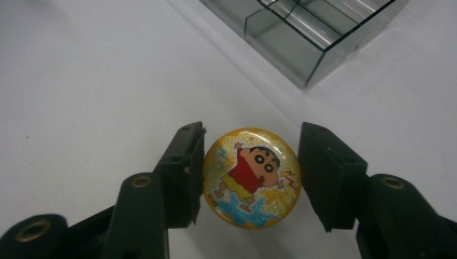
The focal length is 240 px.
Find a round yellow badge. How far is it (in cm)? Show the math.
Location: (251, 166)
Endpoints: (252, 128), (252, 228)
Size in pixels = 228 - 128 = 100 px
Physical size ≈ 3.6 cm
Depth = focal length × physical size / size in pixels = 240 × 3.6 / 100 = 8.6 cm
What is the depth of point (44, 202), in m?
0.13
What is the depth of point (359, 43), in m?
0.18
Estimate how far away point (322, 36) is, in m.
0.19
